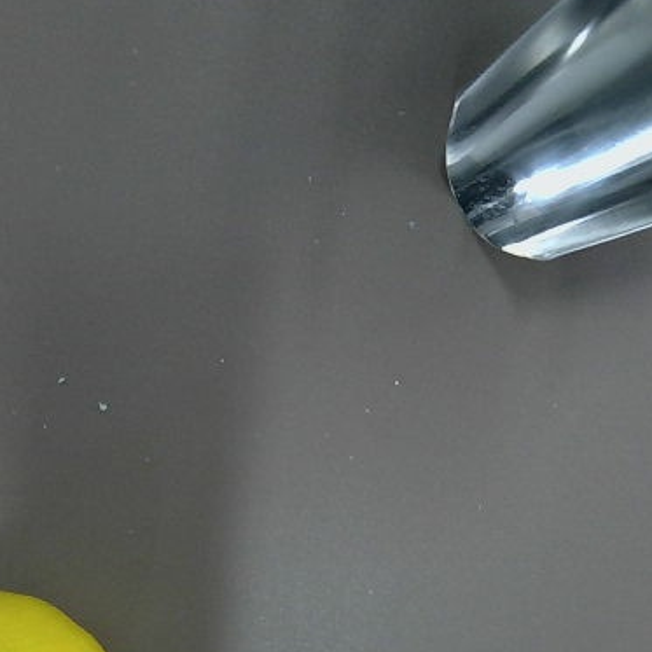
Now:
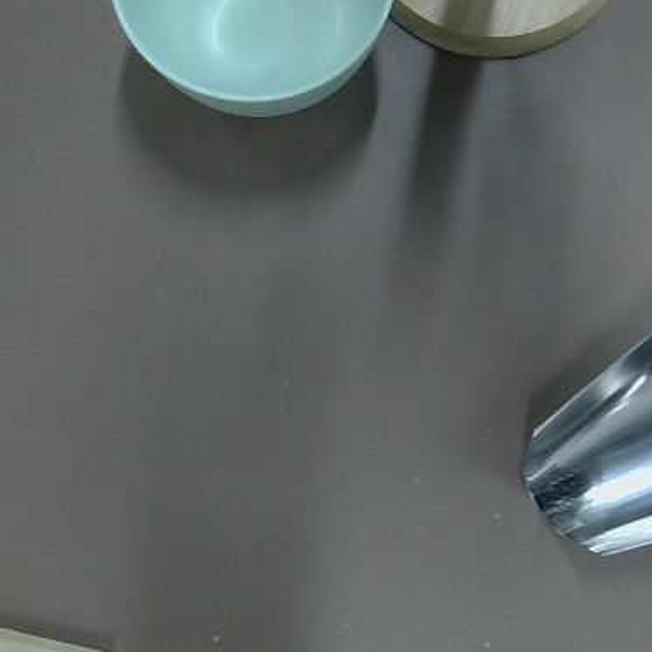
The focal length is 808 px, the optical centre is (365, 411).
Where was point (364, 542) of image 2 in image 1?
[243, 259]
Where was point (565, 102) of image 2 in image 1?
out of view
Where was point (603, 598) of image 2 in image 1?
[541, 325]
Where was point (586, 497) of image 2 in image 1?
[517, 192]
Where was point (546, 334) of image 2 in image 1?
out of view
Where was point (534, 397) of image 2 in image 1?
[459, 67]
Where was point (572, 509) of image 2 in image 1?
[501, 208]
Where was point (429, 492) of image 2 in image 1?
[324, 193]
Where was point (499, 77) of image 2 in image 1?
out of view
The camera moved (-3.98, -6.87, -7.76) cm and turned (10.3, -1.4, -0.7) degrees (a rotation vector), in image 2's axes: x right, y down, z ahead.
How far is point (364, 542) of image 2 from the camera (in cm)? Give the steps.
Same point in image 1: (243, 259)
Lens distortion: small
Without the rotation = (243, 259) rotated by (-10.3, 1.4, 0.7) degrees = (266, 405)
Shift in y = 405 - 542 = -137 px
Pixels from centre = 405 - 411 = -6 px
Depth = (focal length · move down - pixels from centre · move ahead) / shift = (808 · (-6.87) - (-6) · (-7.76)) / (-137) = (-5550.96 - 46.56) / (-137) = -5597.52 / (-137) = 40.9 cm
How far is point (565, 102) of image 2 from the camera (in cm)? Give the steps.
Same point in image 1: out of view, so can't triangulate
Estimated depth ≈ 42.6 cm
